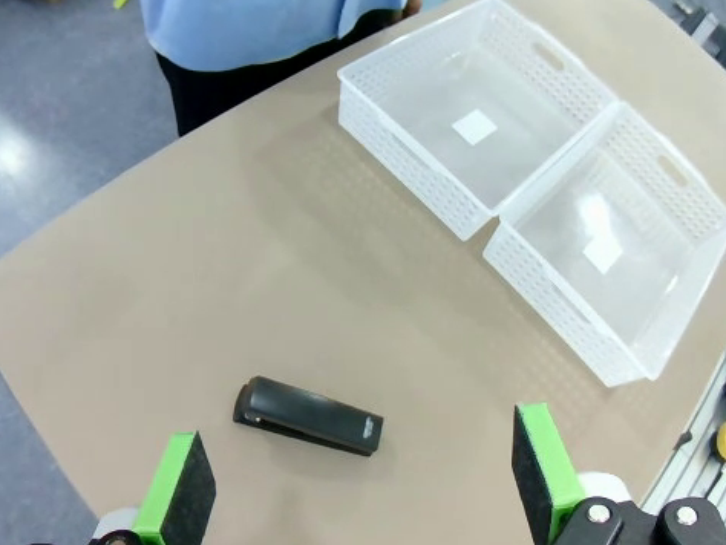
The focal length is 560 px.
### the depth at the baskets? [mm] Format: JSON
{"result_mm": 544}

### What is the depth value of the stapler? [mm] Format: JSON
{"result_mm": 413}

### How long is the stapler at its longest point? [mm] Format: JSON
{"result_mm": 116}

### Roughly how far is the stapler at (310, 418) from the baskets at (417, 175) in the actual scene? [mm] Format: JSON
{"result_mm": 268}

